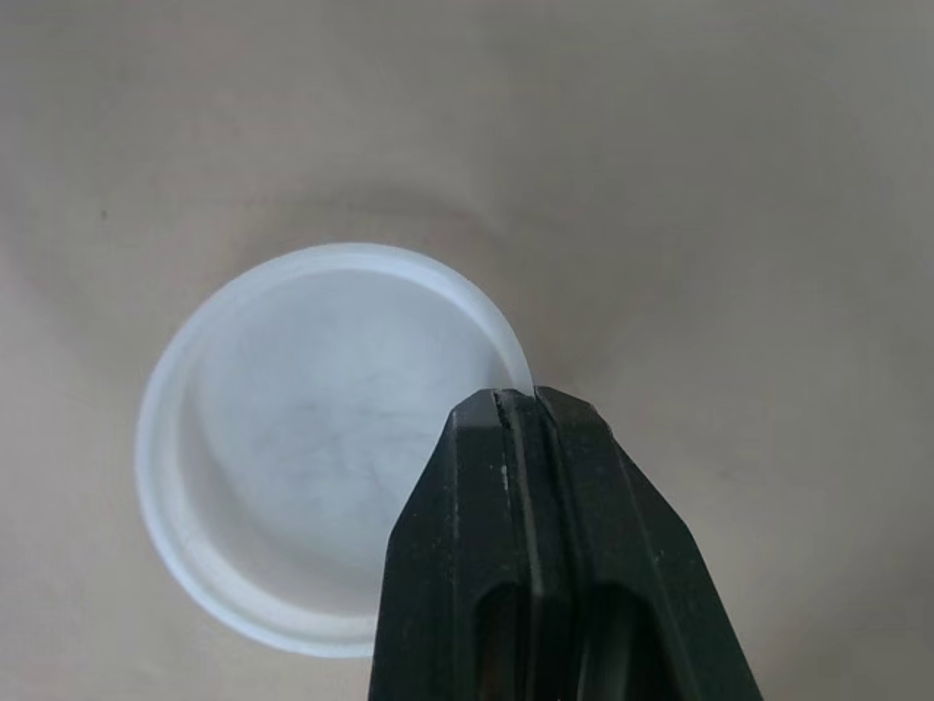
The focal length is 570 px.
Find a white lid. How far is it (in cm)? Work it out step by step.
Pixel: (299, 397)
Opposite edges: (204, 607), (418, 255)
Apparent span = sqrt((418 - 204)^2 + (607 - 255)^2) = 412 px
Actual span: about 7.0 cm
Depth = focal length * actual span / apparent span = 570 * 7.0 / 412 = 9.7 cm
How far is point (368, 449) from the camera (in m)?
0.110
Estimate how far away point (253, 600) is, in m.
0.099
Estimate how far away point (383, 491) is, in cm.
11.1
